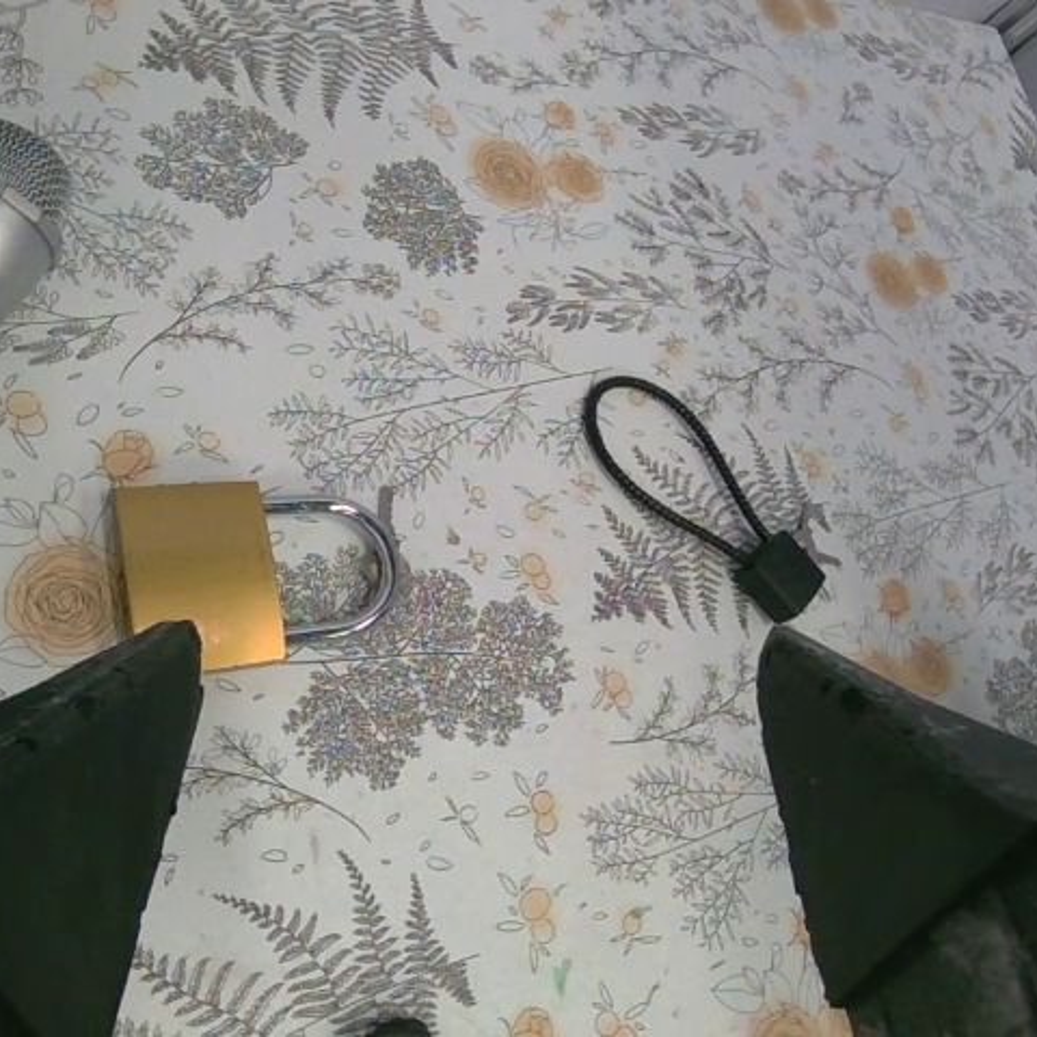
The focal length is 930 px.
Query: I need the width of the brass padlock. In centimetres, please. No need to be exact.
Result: 6 cm
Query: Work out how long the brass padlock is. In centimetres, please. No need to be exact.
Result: 10 cm
